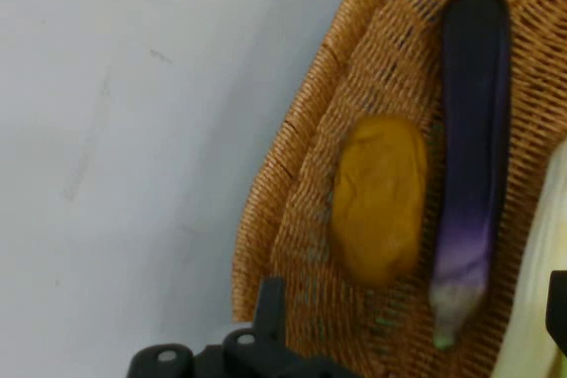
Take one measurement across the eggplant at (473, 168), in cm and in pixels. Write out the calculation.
Real span ≈ 3.1 cm
Endpoints: (447, 167), (506, 170)
Apparent span = √((506 - 447)² + (170 - 167)²) = 59 px
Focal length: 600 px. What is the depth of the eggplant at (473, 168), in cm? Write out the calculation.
Depth = focal length · real span / apparent span = 600 · 3.1 / 59 = 31.5 cm
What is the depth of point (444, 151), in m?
0.33
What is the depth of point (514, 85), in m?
0.35
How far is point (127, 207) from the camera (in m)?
0.34
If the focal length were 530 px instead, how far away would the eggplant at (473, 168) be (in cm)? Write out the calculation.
Depth = focal length · real span / apparent span = 530 · 3.1 / 59 = 27.8 cm
